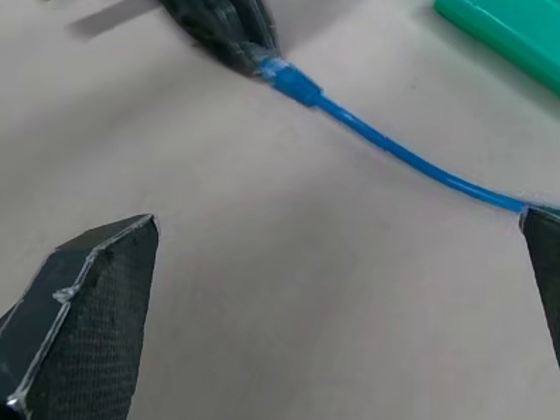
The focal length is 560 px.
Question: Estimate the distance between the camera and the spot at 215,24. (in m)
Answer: 0.229 m

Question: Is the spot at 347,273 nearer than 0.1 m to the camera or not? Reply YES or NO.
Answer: NO

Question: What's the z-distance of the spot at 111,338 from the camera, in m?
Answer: 0.079 m

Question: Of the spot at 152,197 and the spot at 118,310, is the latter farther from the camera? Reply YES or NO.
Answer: NO

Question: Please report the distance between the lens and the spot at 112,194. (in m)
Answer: 0.196 m

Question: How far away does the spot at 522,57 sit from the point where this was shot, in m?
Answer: 0.246 m

